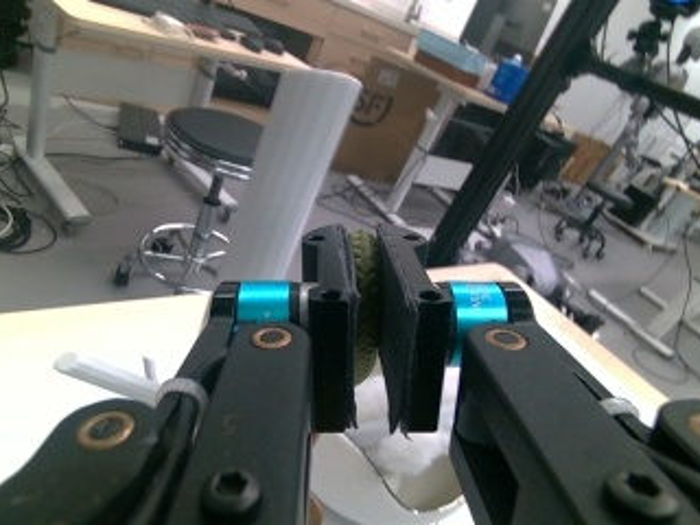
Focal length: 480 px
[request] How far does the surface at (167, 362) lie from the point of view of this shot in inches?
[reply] 13.8 inches.
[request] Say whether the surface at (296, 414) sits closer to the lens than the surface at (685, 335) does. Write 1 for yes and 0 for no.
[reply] 1
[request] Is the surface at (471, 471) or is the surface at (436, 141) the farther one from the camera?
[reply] The surface at (436, 141).
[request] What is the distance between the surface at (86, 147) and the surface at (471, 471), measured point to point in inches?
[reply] 85.2 inches.
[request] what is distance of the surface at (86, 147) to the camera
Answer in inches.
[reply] 73.6 inches.
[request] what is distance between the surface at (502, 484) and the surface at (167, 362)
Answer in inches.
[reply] 12.7 inches.
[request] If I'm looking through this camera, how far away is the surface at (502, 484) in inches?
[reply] 2.9 inches.
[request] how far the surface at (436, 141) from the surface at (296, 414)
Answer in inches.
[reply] 96.4 inches.
